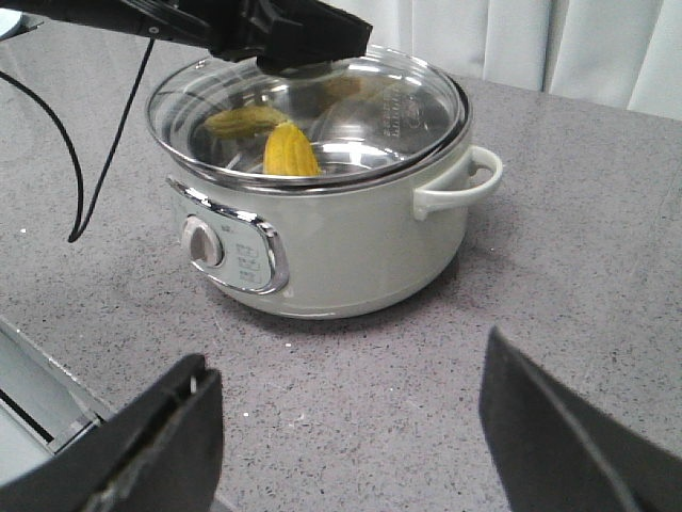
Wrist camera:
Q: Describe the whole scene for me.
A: A pale, round cooking pot with a knob on its front sits on a grey speckled surface. Yellow pieces of food show through its clear lid, and a black gripper with a cable reaches in from the top left. Two blurry dark grey fingers stick up from the bottom edge.
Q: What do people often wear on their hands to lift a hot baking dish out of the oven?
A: Oven mitts
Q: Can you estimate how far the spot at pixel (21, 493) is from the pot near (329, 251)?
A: approximately 28.7 cm
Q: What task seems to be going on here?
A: A black gripper seems to be handling the clear lid of a cooking pot.
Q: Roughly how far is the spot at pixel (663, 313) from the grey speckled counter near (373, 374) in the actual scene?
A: approximately 23.0 cm
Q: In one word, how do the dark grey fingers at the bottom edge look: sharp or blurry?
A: Blurry
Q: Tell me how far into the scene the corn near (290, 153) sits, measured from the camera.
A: approximately 44.7 cm
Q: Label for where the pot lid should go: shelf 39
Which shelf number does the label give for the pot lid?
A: The label says the pot lid should go on shelf 39.
